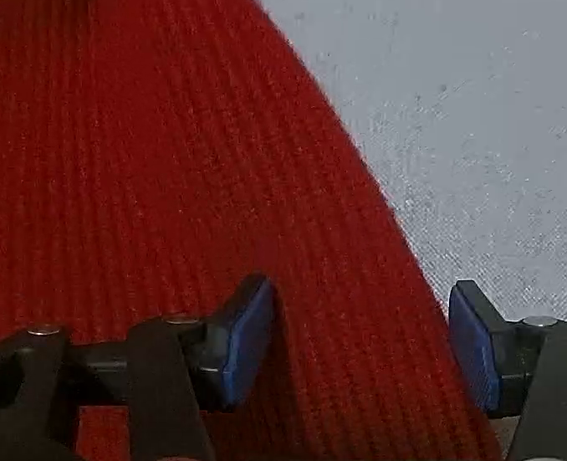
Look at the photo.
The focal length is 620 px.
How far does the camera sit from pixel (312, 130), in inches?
Approx. 6in
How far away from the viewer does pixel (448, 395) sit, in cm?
Approx. 13cm
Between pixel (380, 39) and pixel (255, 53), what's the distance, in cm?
Approx. 6cm
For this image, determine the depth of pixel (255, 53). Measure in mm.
Approx. 168mm
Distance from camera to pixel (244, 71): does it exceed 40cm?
No
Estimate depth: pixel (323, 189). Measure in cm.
Approx. 15cm
